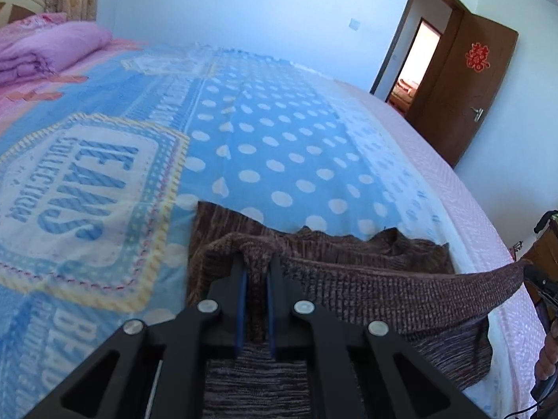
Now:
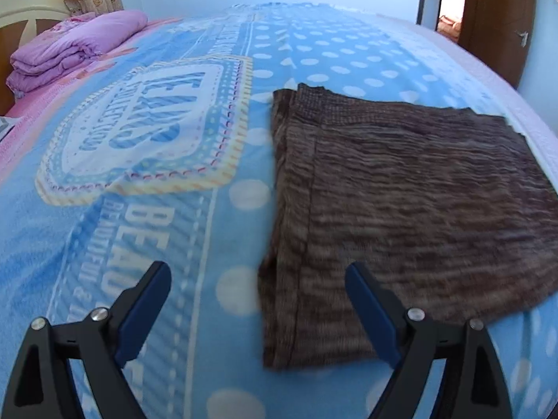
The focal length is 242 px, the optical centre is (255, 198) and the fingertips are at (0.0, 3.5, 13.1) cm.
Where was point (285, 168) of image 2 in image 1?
[192, 308]
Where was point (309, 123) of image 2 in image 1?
[219, 265]
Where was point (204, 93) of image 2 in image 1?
[133, 179]
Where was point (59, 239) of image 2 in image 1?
out of view
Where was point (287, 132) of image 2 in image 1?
[200, 264]
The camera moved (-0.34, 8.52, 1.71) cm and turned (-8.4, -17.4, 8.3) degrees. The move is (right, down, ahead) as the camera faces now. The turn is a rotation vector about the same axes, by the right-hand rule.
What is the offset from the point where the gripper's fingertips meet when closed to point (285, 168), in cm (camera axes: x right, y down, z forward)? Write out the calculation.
Match in image 1: (192, 308)
Lens distortion: too large to triangulate
Depth ~ 18.1 cm
Right of the camera = (x - centre x) * depth / focal length = (285 - 255) * 18.1 / 242 = 2.2 cm
Down from the camera = (y - centre y) * depth / focal length = (168 - 198) * 18.1 / 242 = -2.2 cm
Offset = (right, down, depth) - fingertips = (2.2, -2.2, 18.1) - (0.0, 3.5, 13.1) = (2.2, -5.7, 5.0) cm
Would the fingertips close on that exact spot? no
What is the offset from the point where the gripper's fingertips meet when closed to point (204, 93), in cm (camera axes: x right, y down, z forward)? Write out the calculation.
Match in image 1: (133, 179)
Lens distortion: too large to triangulate
Depth ~ 28.2 cm
Right of the camera ~ -6.4 cm
Down from the camera ~ -13.3 cm
Offset = (right, down, depth) - fingertips = (-6.4, -13.3, 28.2) - (0.0, 3.5, 13.1) = (-6.4, -16.8, 15.1) cm
Would the fingertips close on that exact spot? no
